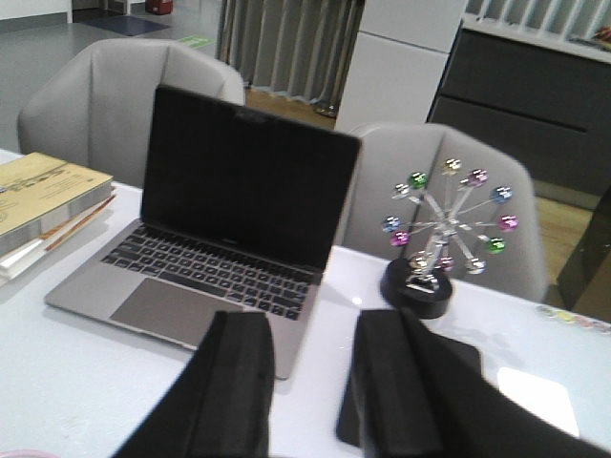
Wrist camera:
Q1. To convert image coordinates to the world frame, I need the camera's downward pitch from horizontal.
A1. approximately 31 deg

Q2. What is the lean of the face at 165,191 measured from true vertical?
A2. approximately 8 deg

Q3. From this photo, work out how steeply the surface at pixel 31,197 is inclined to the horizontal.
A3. approximately 3 deg

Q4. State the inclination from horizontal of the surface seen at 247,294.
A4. approximately 1 deg

